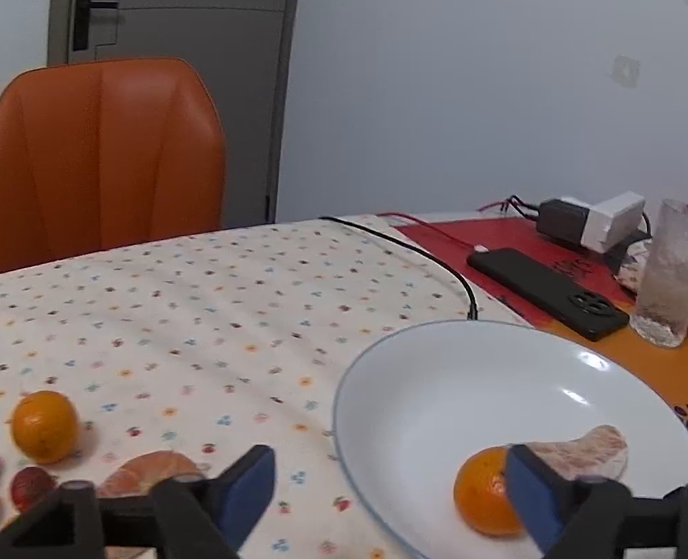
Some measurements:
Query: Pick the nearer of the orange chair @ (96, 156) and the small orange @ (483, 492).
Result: the small orange
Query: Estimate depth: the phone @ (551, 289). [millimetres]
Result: about 470 mm
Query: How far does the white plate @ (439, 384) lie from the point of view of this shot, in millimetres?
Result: about 304 mm
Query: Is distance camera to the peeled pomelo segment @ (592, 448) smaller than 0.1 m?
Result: no
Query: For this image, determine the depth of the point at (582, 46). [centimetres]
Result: about 81.5 cm
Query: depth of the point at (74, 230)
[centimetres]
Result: about 86.9 cm
